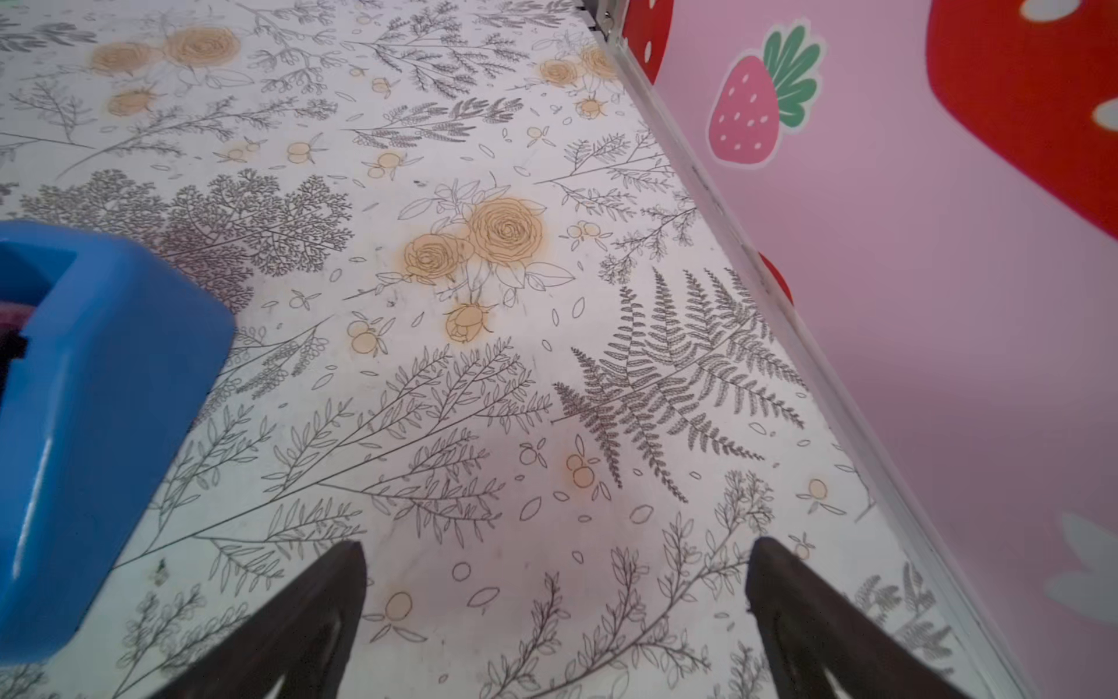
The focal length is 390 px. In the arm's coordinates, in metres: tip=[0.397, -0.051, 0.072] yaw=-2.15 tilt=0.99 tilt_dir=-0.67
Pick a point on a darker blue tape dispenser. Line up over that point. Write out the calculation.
Darker blue tape dispenser: pixel (114, 355)
Spot straight below the gripper: (532, 572)
Error right in the image ~ -0.135 m
Error up in the image ~ 0.051 m
Image right, in the arm's axes = (cos(yaw), sin(yaw)) = (cos(-2.15), sin(-2.15)) = (-0.547, -0.837)
Image up, in the arm's axes = (-sin(yaw), cos(yaw)) = (0.837, -0.547)
Move = error right * image right + error up * image up = -0.135 * (-0.547, -0.837) + 0.051 * (0.837, -0.547) = (0.117, 0.085) m
Target = tip + move = (0.397, -0.051) + (0.117, 0.085) = (0.514, 0.034) m
Distance to move = sqrt(0.117**2 + 0.085**2) = 0.145 m
Lined up before the move (within 0.02 m)? 0.145 >= 0.02, so no
